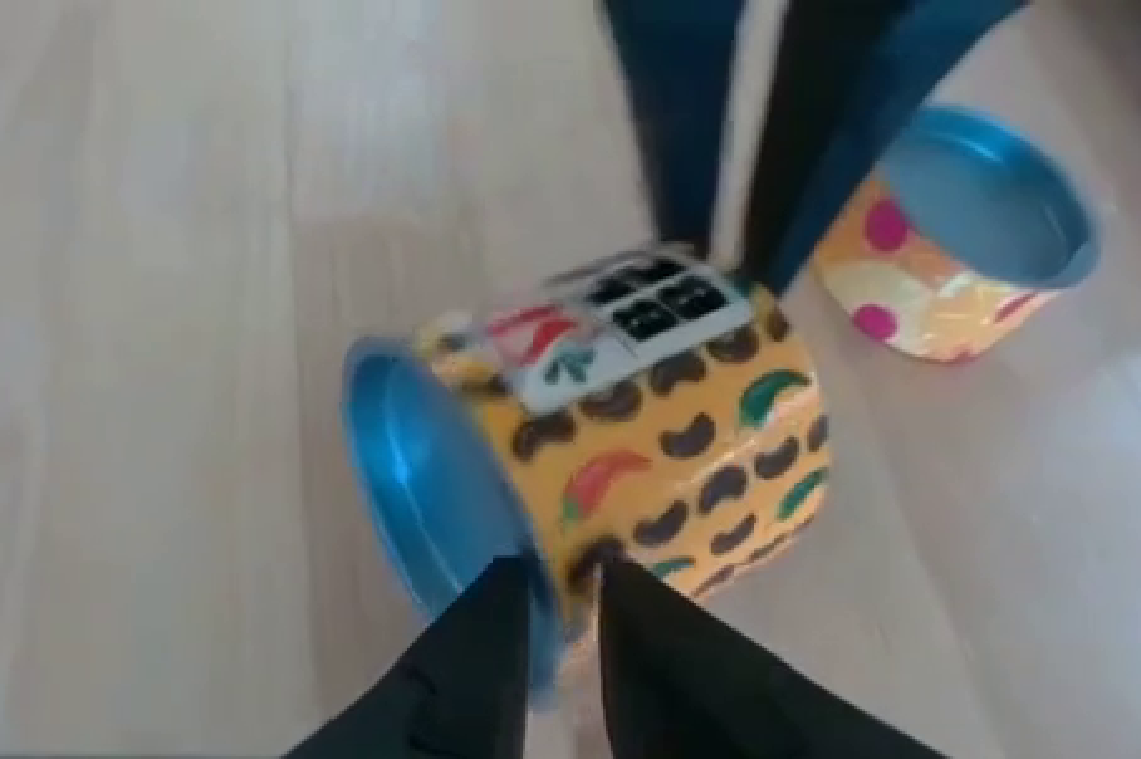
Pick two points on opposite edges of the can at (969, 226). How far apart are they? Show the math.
Real size ≈ 7.1 cm
Opposite edges: (865, 332), (1042, 154)
Apparent size = √((1042 − 865)² + (332 − 154)²) = 251 px
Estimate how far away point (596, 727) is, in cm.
15.6
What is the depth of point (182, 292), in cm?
18.0
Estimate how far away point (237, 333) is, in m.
0.179
